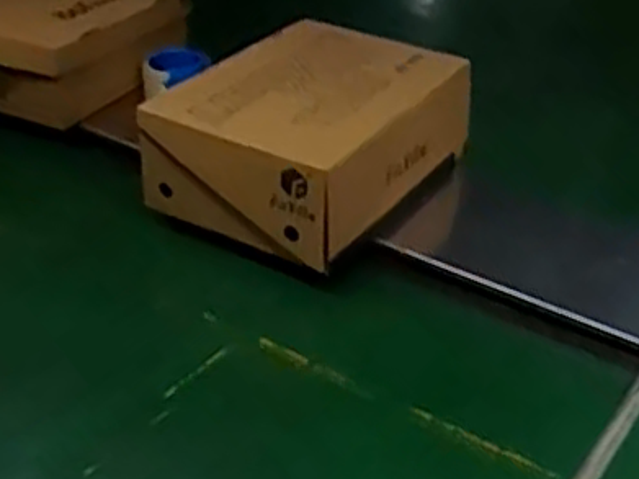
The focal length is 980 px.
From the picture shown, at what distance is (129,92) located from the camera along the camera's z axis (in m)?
1.408

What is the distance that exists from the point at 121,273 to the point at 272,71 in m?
0.300

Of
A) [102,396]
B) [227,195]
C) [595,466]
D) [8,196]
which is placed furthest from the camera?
[8,196]

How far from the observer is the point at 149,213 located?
3.938 ft

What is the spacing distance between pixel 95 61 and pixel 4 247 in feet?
1.063

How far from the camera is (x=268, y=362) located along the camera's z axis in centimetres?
100.3

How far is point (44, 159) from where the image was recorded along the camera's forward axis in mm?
1251

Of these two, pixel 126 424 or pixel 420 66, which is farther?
pixel 420 66

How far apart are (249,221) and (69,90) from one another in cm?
41.1

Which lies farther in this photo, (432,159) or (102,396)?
(432,159)

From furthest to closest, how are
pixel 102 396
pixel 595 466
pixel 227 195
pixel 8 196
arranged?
pixel 8 196, pixel 227 195, pixel 102 396, pixel 595 466

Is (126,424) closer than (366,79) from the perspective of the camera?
Yes

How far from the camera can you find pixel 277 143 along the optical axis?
3.542 feet

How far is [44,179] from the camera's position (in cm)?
122.2

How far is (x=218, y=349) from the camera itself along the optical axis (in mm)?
1031

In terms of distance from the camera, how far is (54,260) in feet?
3.816

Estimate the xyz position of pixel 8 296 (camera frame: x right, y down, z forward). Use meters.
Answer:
(-0.353, 0.065, 1.133)

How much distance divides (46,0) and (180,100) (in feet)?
1.378

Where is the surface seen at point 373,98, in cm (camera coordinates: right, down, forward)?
(6.3, -16.3, 113.8)

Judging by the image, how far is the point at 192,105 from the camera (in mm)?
1123

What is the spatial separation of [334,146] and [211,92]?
183mm

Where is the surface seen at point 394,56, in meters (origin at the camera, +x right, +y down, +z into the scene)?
(0.097, -0.235, 1.258)

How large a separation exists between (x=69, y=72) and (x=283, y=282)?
0.459 m
